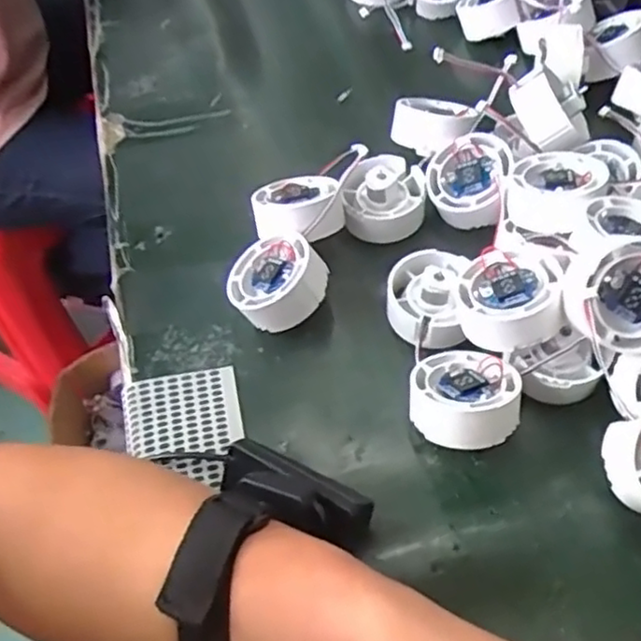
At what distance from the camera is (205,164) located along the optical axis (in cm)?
49.3

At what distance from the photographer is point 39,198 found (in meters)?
0.85

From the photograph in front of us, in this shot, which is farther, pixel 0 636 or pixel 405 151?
pixel 0 636

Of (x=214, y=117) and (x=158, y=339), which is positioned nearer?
(x=158, y=339)

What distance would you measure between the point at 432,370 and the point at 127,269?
207mm

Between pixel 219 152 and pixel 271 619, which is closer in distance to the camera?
pixel 271 619

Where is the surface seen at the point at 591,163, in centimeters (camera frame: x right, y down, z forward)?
(15.6, -9.0, 39.5)

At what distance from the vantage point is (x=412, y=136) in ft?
1.51

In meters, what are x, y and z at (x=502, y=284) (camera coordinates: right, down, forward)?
(0.094, -0.018, 0.353)

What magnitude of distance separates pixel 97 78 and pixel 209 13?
12.9 centimetres

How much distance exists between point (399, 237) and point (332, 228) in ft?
0.17

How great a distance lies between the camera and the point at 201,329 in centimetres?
40.5

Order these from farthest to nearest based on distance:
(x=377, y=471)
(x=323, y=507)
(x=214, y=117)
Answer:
(x=214, y=117)
(x=377, y=471)
(x=323, y=507)

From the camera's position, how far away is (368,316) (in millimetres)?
405

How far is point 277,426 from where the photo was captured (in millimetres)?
361

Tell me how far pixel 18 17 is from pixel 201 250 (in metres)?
0.57

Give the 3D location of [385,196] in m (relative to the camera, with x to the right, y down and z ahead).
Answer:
(0.040, -0.077, 0.430)

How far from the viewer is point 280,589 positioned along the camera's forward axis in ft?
0.79

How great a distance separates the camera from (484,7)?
1.709ft

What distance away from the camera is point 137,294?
431 millimetres

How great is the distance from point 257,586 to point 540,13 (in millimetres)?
458

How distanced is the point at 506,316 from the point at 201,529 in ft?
0.57

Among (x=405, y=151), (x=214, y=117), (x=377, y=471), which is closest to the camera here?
(x=377, y=471)
